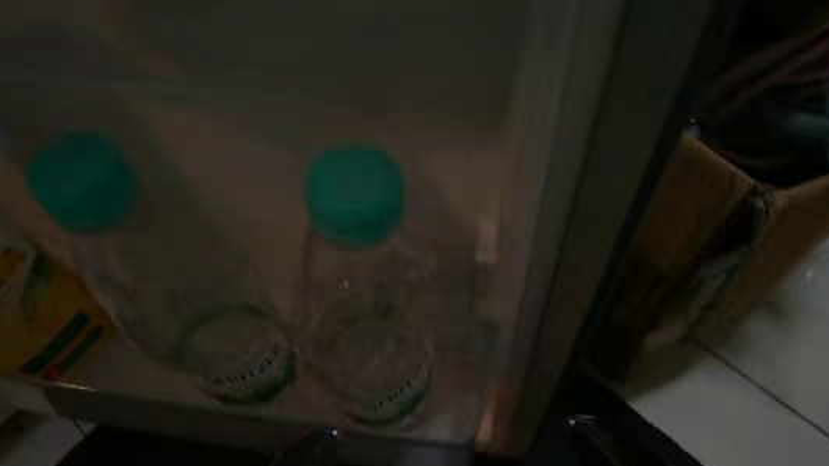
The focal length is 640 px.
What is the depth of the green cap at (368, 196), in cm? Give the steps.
True size: about 2.1 cm
Opposite edges: (307, 196), (403, 196)
Size in the image = 403 - 307 = 96 px
Depth = focal length * true size / size in the image = 640 * 2.1 / 96 = 14.0 cm
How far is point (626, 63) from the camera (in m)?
0.114
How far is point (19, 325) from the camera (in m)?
0.215
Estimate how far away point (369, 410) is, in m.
0.233
